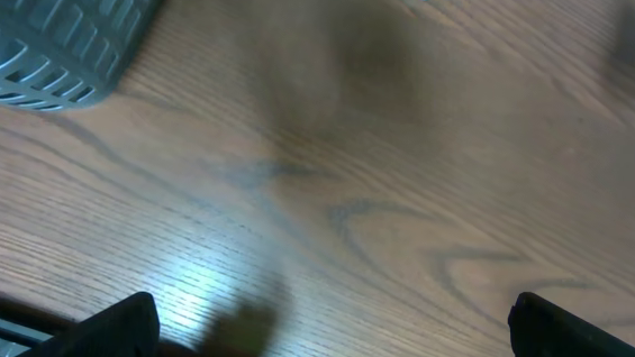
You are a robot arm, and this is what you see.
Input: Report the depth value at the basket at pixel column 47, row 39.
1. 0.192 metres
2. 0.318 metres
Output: 1
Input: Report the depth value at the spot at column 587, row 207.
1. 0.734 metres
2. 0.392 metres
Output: 2
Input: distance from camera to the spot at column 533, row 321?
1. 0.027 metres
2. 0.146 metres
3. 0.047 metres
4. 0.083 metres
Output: 4
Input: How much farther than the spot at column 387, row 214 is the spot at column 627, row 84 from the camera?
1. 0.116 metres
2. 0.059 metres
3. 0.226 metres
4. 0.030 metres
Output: 2
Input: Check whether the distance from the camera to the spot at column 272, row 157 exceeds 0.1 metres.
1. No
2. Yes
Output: 2
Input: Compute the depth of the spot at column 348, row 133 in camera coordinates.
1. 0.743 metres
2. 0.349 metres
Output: 2
